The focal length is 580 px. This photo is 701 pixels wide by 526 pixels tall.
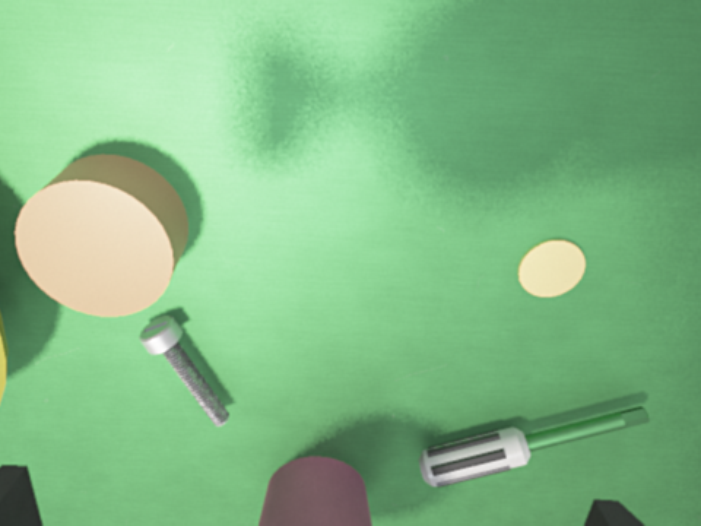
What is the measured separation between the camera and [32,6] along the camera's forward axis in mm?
173

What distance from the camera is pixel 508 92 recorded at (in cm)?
19.1

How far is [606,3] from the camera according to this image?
0.18m

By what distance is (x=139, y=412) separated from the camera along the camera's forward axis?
0.843 feet

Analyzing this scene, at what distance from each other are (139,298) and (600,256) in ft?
0.56

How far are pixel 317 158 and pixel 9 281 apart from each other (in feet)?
0.43

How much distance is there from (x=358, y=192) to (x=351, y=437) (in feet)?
0.40

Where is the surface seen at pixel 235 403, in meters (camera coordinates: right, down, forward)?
(-0.051, 0.062, 0.255)

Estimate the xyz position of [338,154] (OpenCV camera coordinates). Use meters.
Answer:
(-0.004, -0.037, 0.199)

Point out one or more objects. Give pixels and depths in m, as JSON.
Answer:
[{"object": "coin", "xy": [551, 268], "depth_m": 0.222}, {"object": "screwdriver", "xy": [511, 447], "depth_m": 0.253}, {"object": "bolt", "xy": [167, 342], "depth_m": 0.220}, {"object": "cylinder", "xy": [104, 235], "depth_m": 0.186}]

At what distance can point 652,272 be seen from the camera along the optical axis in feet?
0.74

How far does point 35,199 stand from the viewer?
0.586 ft

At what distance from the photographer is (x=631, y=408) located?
254 millimetres

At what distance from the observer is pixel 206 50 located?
181 mm

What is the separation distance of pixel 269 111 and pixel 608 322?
0.515 feet
